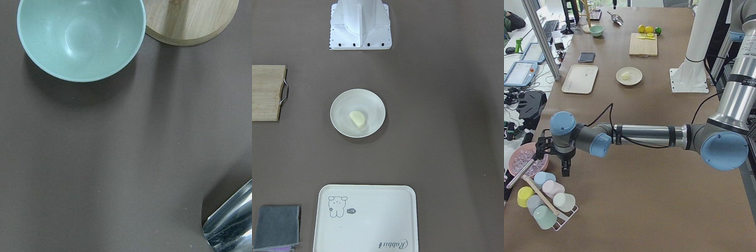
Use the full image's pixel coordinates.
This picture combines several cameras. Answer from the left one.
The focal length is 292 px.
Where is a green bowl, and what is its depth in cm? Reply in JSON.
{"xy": [80, 18], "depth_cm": 35.7}
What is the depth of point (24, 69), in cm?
35.7
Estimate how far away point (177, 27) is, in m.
0.365
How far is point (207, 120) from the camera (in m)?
0.365
